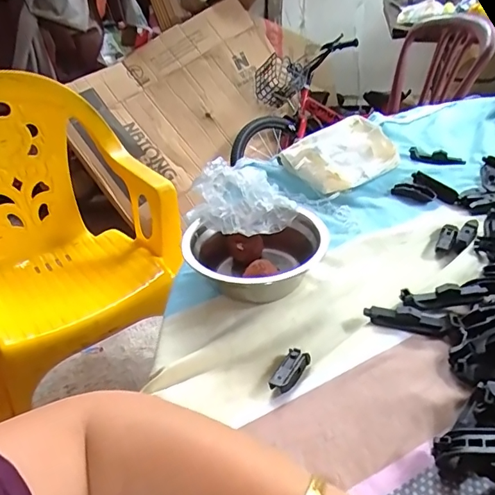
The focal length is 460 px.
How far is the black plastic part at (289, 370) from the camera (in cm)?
35.4
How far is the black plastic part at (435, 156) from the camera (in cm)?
63.8
